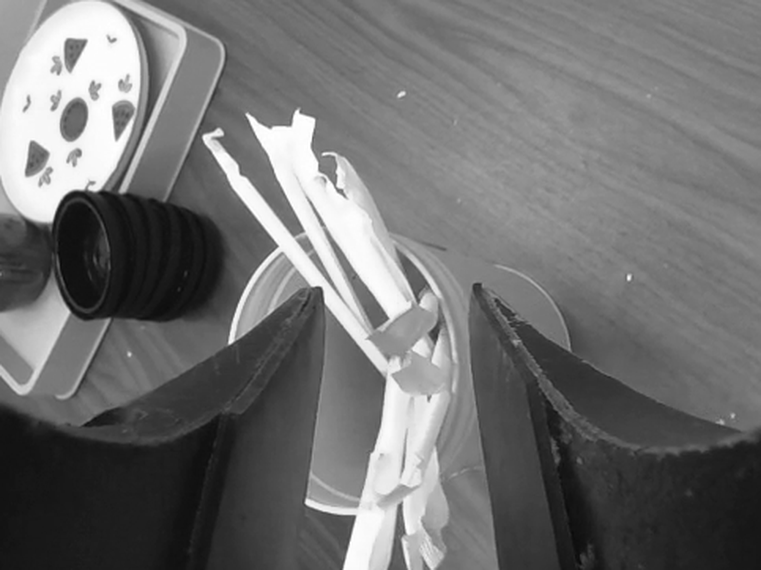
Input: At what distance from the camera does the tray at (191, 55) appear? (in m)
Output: 0.488 metres
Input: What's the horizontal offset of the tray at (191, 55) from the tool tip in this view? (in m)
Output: 0.164 metres left
